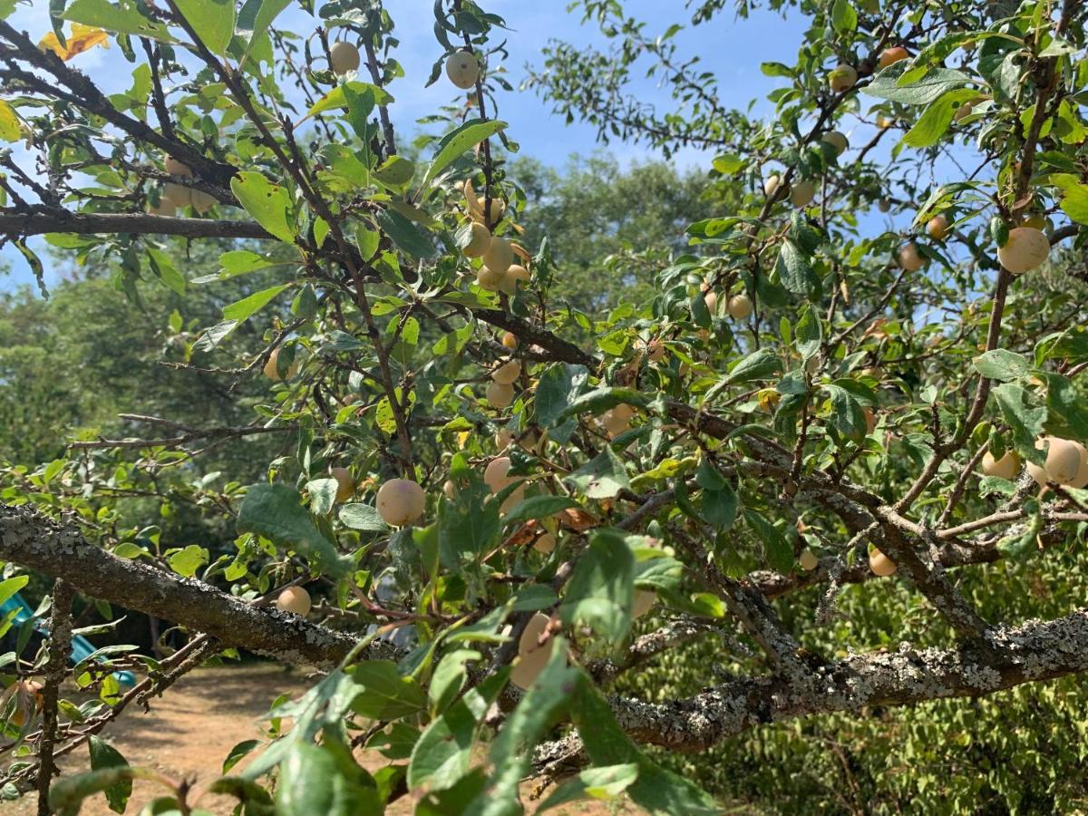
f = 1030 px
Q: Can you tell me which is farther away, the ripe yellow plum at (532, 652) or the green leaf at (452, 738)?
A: The ripe yellow plum
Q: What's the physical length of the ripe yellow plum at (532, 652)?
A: 0.028 metres
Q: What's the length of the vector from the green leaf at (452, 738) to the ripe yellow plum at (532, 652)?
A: 0.083 metres
